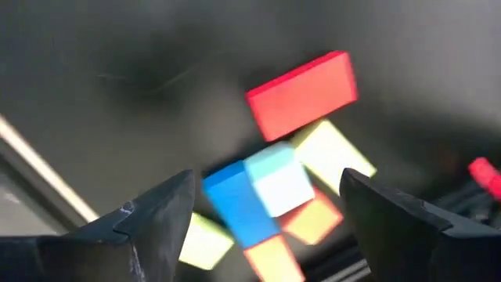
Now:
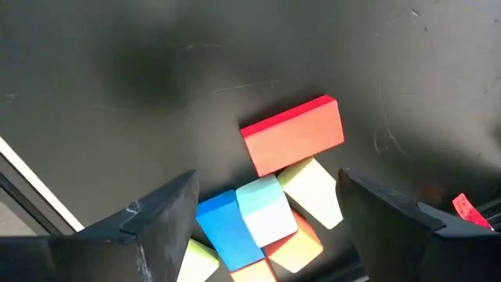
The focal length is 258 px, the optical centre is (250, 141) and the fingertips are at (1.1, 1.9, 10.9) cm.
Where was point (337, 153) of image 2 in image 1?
[349, 115]
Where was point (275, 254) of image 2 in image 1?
[291, 225]
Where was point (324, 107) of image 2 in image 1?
[336, 61]
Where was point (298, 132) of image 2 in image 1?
[308, 90]
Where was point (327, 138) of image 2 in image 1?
[339, 96]
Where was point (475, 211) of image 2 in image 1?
[496, 175]
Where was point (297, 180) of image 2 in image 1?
[308, 143]
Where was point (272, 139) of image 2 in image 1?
[280, 98]
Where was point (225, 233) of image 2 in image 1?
[236, 206]
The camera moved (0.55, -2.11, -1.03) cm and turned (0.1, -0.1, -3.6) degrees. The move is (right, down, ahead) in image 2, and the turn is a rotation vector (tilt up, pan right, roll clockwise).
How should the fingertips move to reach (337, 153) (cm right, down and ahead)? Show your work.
Match in image 1: (349, 115)
Lens distortion: small
With the camera's turn undone = (349, 115) rotated by (-0.1, 0.1, 3.6) degrees = (351, 122)
Shift in y = 122 - 153 = -31 px
Pixels from centre = 122 - 141 = -19 px
Depth = (focal length · move down - pixels from centre · move ahead) / shift = (258 · (-2.11) - (-19) · (-1.03)) / (-31) = (-544.38 - 19.57) / (-31) = -563.95 / (-31) = 18.2 cm
Right of the camera = (x - centre x) · depth / focal length = (337 - 250) · 18.2 / 258 = 6.1 cm
Down from the camera = (y - centre y) · depth / focal length = (153 - 141) · 18.2 / 258 = 0.8 cm
From the fingertips = (right, down, depth) - fingertips = (6.1, 0.8, 18.2) - (1.1, 1.9, 10.9) = (5.0, -1.1, 7.3) cm
Would the fingertips close on that exact spot? no
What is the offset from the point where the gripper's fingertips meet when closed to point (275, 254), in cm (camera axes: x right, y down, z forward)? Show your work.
Match in image 1: (291, 225)
Lens distortion: small
With the camera's turn undone = (291, 225) rotated by (-0.1, 0.1, 3.6) degrees = (286, 228)
Shift in y = 228 - 254 = -26 px
Pixels from centre = 228 - 141 = 87 px
Depth = (focal length · move down - pixels from centre · move ahead) / shift = (258 · (-2.11) - 87 · (-1.03)) / (-26) = (-544.38 - (-89.61)) / (-26) = -454.77 / (-26) = 17.5 cm
Right of the camera = (x - centre x) · depth / focal length = (275 - 250) · 17.5 / 258 = 1.7 cm
Down from the camera = (y - centre y) · depth / focal length = (254 - 141) · 17.5 / 258 = 7.7 cm
From the fingertips = (right, down, depth) - fingertips = (1.7, 7.7, 17.5) - (1.1, 1.9, 10.9) = (0.6, 5.8, 6.6) cm
Would the fingertips close on that exact spot? no
